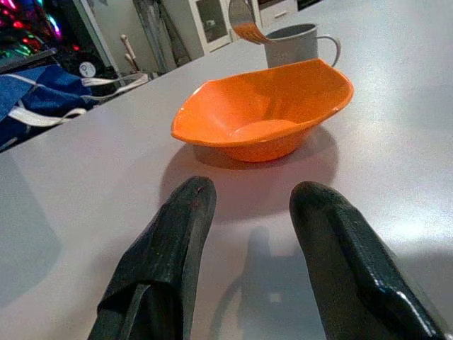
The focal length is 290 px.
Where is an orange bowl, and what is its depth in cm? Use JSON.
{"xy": [262, 107], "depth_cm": 37.2}
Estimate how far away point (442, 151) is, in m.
0.245
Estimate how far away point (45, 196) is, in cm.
37.3
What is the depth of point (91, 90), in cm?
86.4
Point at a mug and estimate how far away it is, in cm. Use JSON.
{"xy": [297, 42], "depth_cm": 40.1}
